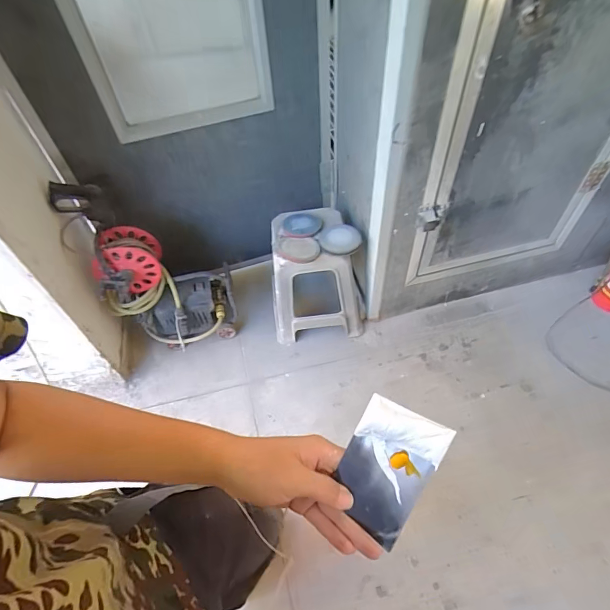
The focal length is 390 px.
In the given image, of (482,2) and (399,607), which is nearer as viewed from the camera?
(482,2)

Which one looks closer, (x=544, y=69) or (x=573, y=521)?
(x=544, y=69)

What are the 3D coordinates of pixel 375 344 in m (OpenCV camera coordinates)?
(0.292, 0.163, 1.588)

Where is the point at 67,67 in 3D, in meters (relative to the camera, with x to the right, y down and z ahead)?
(-0.713, -0.715, 1.158)

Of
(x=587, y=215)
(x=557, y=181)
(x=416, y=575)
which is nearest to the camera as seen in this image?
(x=416, y=575)

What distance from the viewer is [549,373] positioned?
150.4 centimetres

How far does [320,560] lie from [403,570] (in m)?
0.246

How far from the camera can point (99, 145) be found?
4.235 feet

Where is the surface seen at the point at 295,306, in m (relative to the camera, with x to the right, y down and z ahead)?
(-0.038, 0.005, 1.482)

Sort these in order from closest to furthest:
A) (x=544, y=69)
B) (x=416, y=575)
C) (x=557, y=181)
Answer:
(x=544, y=69) → (x=416, y=575) → (x=557, y=181)

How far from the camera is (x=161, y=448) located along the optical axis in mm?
349

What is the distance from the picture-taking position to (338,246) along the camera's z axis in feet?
4.251

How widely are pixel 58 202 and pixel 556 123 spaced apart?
1572 millimetres

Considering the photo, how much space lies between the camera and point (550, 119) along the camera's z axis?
1.133 m

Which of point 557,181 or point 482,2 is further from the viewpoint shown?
point 557,181

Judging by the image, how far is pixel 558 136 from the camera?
46.71 inches

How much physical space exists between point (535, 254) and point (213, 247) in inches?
52.83

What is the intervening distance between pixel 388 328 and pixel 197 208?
911 mm

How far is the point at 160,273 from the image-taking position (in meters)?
1.376

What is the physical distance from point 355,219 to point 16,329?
1.305m

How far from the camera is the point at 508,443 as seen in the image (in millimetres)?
1341

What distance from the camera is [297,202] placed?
161.0 cm

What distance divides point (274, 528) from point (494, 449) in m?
0.926
